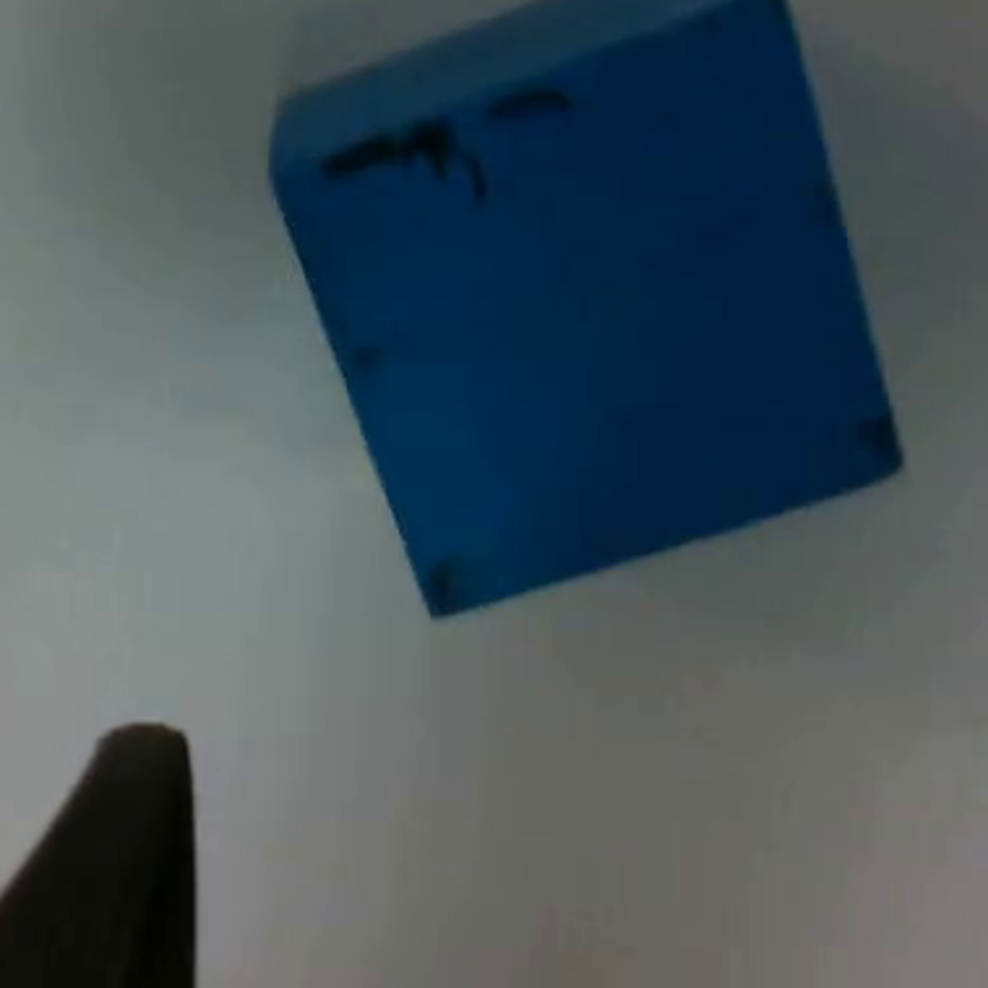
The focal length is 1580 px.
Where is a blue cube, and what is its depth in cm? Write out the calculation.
Position in the image: (593, 288)
Endpoints: (335, 359), (838, 195)
Size in the image = √((838 − 335)² + (359 − 195)²) = 529 px
Physical size ≈ 4.9 cm
Distance from the camera = focal length × physical size / size in the image = 1580 × 4.9 / 529 = 14.6 cm
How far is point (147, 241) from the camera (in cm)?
20.2
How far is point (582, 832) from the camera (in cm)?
22.8
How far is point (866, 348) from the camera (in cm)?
15.2
